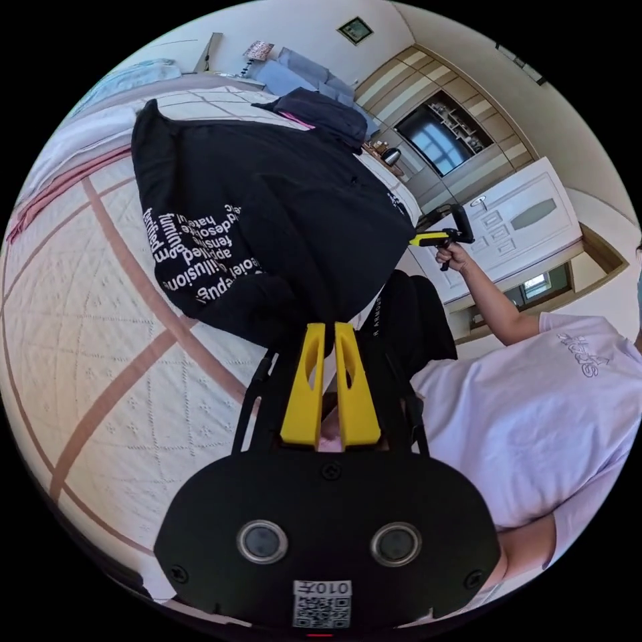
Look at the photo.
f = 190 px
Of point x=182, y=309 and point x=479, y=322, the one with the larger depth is point x=479, y=322.
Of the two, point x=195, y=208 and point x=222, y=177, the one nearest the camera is point x=195, y=208.
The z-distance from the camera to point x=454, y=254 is sixteen inches.
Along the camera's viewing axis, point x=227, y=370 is five inches out.
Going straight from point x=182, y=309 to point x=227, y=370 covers two inches.
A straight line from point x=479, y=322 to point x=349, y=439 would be one hundred forty-four inches long.
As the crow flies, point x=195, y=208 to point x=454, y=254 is twenty-two inches.
